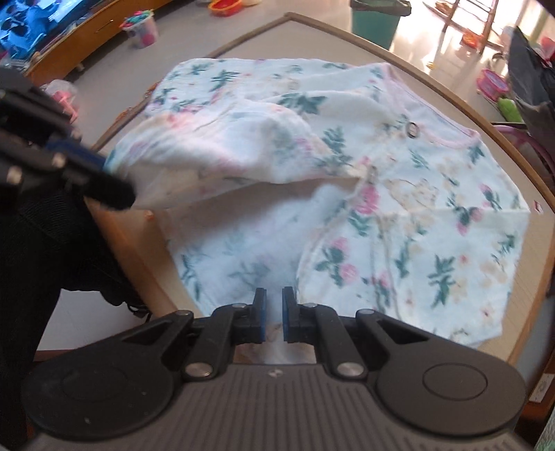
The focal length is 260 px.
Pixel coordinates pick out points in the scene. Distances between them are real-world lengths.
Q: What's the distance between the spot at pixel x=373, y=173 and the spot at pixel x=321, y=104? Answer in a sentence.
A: The spot at pixel x=373, y=173 and the spot at pixel x=321, y=104 are 8.2 cm apart.
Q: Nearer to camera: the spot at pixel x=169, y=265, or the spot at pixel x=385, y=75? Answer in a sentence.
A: Of the two, the spot at pixel x=169, y=265 and the spot at pixel x=385, y=75, the one nearest the camera is the spot at pixel x=169, y=265.
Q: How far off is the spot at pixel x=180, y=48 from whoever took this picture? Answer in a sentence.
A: The spot at pixel x=180, y=48 has a depth from the camera of 100.9 cm.
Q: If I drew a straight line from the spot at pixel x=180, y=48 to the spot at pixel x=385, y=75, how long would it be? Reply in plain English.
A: Straight-line distance, the spot at pixel x=180, y=48 to the spot at pixel x=385, y=75: 125.0 cm.
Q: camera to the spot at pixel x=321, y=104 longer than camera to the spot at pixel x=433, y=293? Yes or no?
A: yes
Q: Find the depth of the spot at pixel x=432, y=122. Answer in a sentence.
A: The spot at pixel x=432, y=122 lies at roughly 21.9 cm from the camera.
